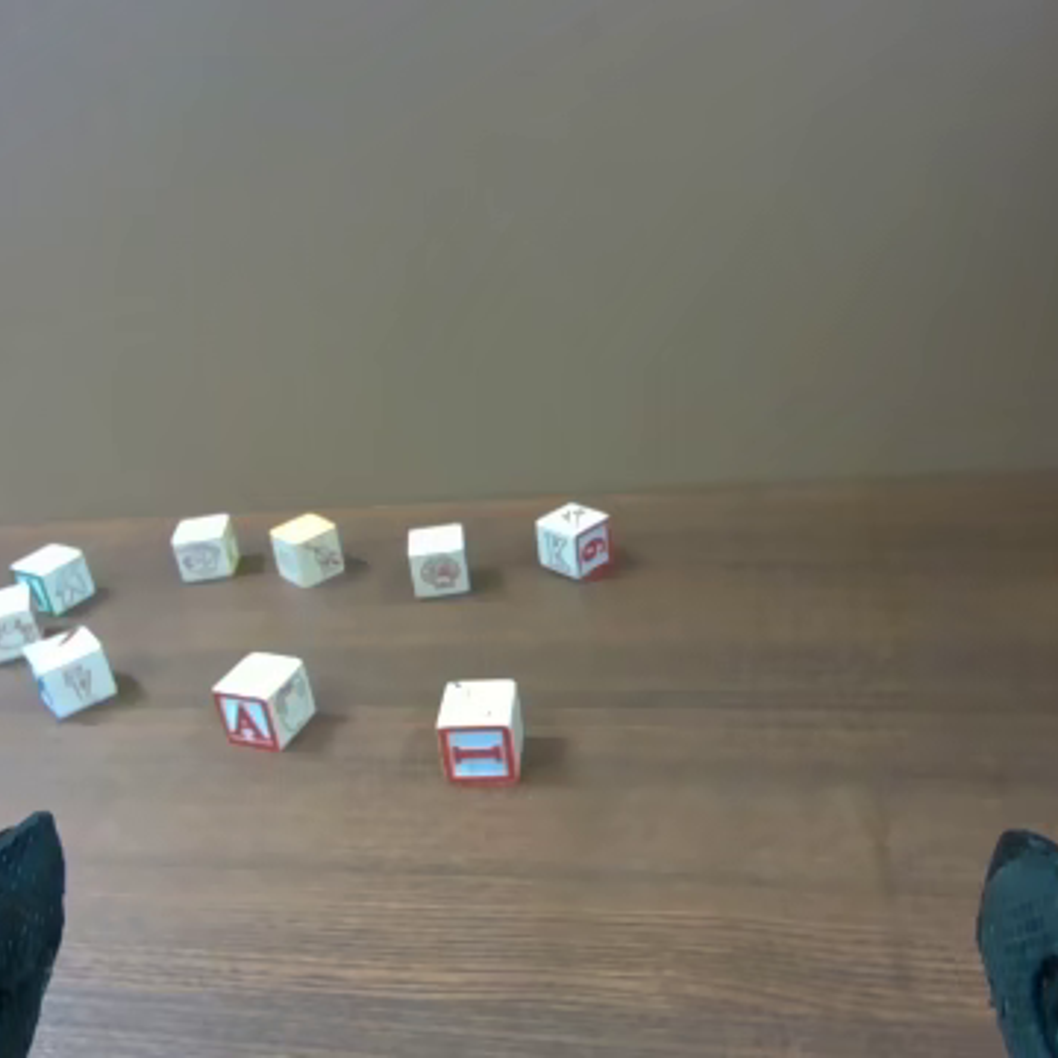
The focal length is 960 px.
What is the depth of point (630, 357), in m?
0.584
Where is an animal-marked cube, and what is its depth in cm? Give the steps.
Pixel: (268, 703)
Edge pixels: (229, 737), (301, 664)
Apparent size = √((301 − 229)² + (737 − 664)²) = 103 px
Real size ≈ 4.6 cm
Depth = focal length × real size / apparent size = 960 × 4.6 / 103 = 42.9 cm
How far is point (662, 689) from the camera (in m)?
0.426
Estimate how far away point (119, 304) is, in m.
0.608
